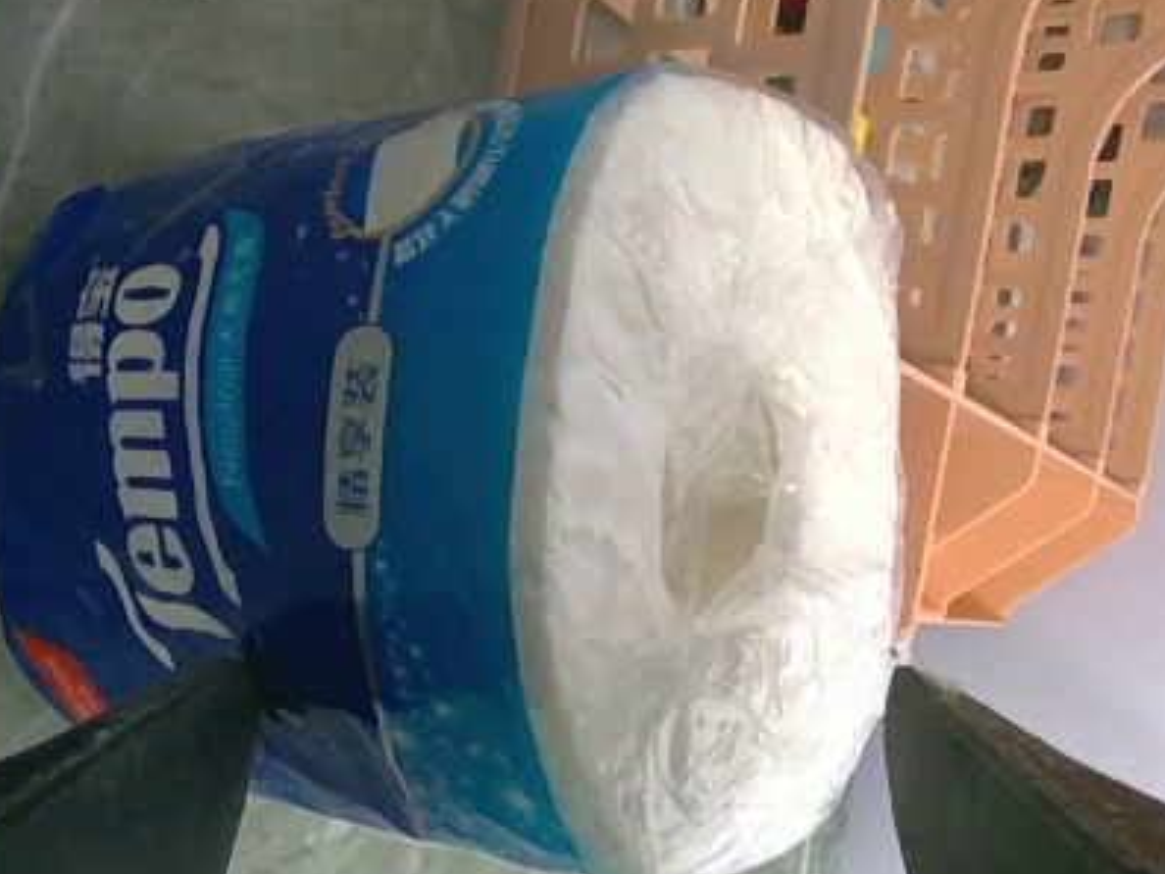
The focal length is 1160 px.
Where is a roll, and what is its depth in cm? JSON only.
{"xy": [483, 419], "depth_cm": 12.8}
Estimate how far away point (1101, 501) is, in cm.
46.3
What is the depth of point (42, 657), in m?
0.180
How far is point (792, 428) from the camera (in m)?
0.158
